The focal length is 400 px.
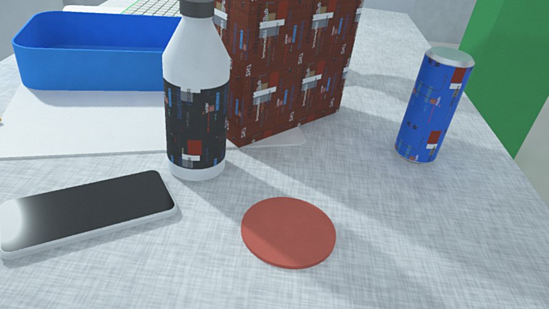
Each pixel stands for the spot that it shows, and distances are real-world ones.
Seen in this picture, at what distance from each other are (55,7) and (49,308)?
1152 millimetres

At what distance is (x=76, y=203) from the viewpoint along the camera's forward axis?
0.366 meters

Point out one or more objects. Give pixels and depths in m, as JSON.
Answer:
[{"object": "coaster", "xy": [288, 233], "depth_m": 0.371}, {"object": "phone", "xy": [82, 213], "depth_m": 0.357}, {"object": "bottle", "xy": [196, 94], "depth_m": 0.364}, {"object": "can", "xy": [432, 103], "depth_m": 0.451}]

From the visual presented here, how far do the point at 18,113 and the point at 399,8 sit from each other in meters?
0.990

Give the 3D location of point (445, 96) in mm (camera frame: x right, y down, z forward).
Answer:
(189, -64, 443)

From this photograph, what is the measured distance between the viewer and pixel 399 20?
1.064 metres

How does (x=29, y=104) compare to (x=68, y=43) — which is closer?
(x=29, y=104)

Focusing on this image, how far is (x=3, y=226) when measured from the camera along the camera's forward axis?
0.335m

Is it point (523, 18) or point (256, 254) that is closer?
point (256, 254)

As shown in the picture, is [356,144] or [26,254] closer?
[26,254]

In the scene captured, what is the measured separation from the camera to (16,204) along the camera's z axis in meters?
0.357

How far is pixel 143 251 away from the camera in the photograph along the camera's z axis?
1.115 feet

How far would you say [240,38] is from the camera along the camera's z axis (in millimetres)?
411

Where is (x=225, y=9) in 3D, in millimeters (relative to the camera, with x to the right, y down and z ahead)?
(-50, -149, 415)

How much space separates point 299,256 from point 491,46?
60.45 inches

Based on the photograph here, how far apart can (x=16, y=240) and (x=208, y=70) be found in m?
0.210

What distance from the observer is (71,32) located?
2.163ft

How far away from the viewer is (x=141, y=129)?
489mm
